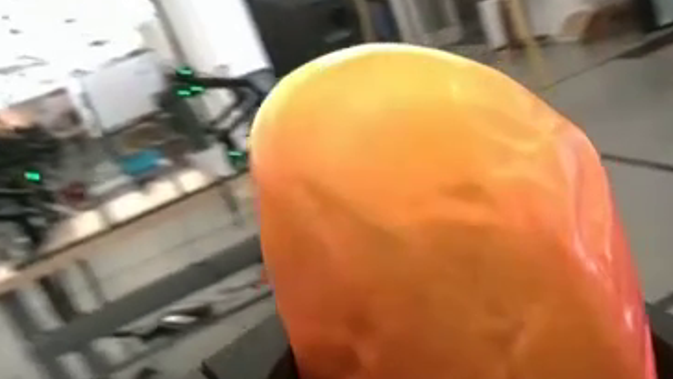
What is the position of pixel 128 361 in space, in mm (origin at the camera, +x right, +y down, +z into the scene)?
(-920, 772, 2786)

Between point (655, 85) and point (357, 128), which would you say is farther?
point (655, 85)

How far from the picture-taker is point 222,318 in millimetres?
2925

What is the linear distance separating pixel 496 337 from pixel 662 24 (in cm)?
574.2

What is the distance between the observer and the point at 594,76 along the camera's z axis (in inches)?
196.57

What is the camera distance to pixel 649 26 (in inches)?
194.45

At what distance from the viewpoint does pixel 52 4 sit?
346.4 cm

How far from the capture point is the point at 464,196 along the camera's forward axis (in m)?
0.075

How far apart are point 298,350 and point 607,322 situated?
0.040m

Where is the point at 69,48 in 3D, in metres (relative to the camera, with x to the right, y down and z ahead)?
(-1.455, -0.772, 3.529)

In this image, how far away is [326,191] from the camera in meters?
0.079

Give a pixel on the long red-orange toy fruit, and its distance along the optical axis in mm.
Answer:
(453, 296), 73 mm

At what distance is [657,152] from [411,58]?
12.450 feet

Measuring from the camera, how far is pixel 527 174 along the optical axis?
0.251 feet

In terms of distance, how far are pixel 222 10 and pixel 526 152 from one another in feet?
14.782

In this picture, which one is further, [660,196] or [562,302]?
[660,196]

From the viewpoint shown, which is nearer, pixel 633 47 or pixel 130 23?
pixel 130 23

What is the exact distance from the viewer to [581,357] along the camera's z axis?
7.0 centimetres
